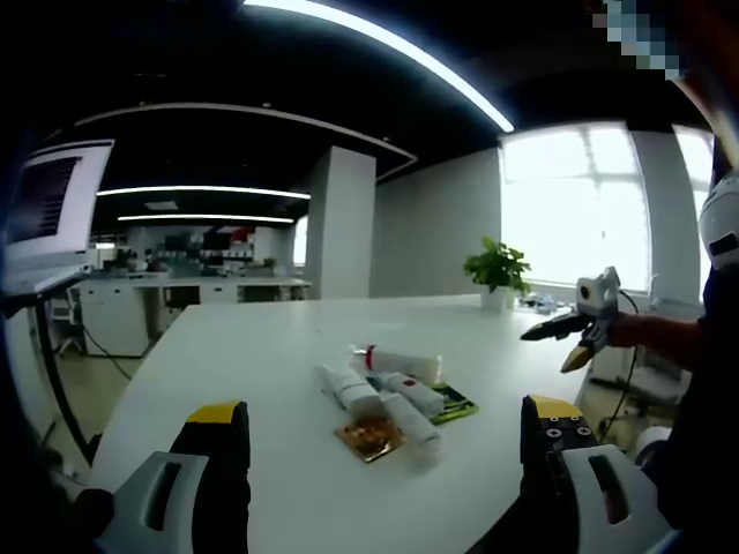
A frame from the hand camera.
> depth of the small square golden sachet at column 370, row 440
Somewhere near 0.221 meters.
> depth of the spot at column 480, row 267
Somewhere near 1.175 meters.
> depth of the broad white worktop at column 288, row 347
Somewhere near 0.495 meters.
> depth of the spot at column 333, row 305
Somewhere near 1.061 meters.
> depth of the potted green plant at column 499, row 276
Somewhere near 1.098 meters.
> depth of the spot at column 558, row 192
Somewhere near 1.883 meters.
